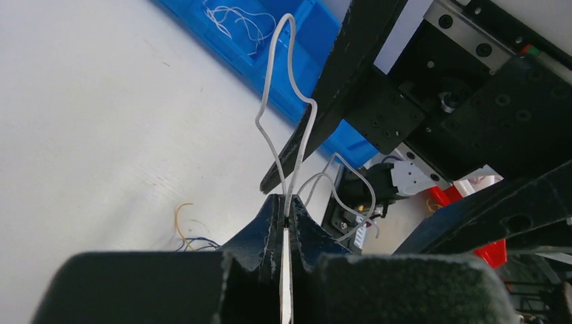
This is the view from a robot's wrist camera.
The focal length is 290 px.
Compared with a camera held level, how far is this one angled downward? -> 49°.
